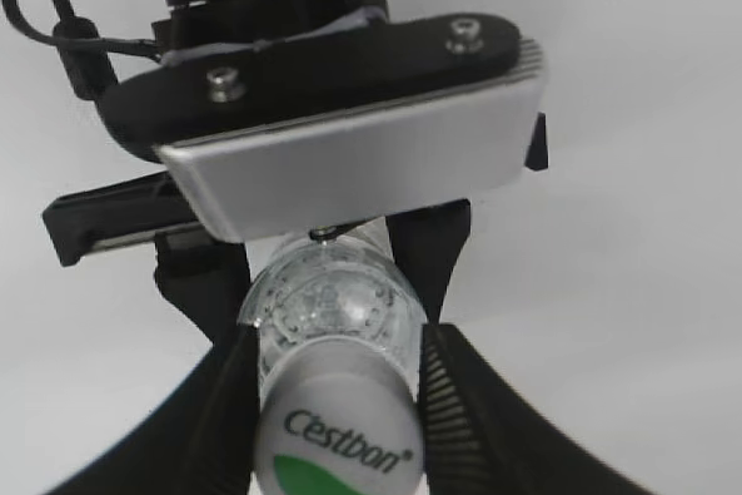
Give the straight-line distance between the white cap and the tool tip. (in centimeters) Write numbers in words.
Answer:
Two centimetres
